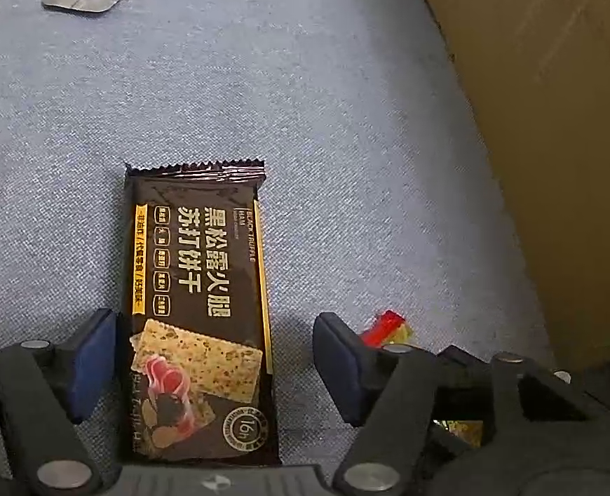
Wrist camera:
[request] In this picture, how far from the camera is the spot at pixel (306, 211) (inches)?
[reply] About 8.0 inches from the camera.
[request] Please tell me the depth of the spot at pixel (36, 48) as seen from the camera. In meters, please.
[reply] I'd estimate 0.206 meters.
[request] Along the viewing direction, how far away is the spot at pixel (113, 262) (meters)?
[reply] Its depth is about 0.172 meters.
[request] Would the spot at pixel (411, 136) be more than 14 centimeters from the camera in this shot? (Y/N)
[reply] Y.
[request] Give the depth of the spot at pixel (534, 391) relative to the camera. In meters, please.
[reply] Depth: 0.091 meters.
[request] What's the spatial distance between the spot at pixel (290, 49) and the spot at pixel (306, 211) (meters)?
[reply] I get 0.093 meters.
